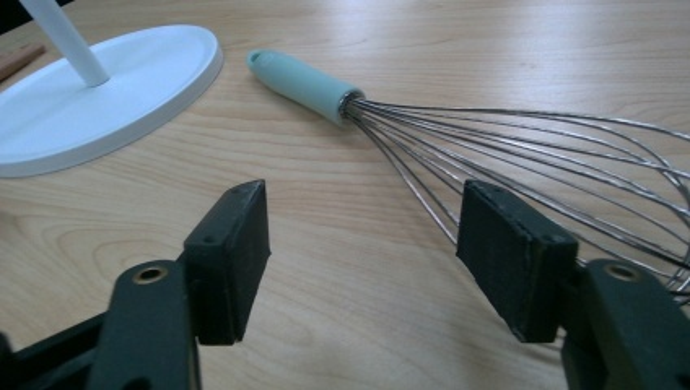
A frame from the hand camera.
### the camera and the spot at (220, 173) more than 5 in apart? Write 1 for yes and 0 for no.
1

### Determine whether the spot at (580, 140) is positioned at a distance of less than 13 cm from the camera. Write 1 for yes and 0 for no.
0

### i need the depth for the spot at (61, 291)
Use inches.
roughly 6.3 in

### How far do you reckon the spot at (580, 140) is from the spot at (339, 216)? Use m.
roughly 0.118 m

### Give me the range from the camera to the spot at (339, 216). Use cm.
roughly 16.0 cm

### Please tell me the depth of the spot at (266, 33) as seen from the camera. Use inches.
roughly 13.0 in

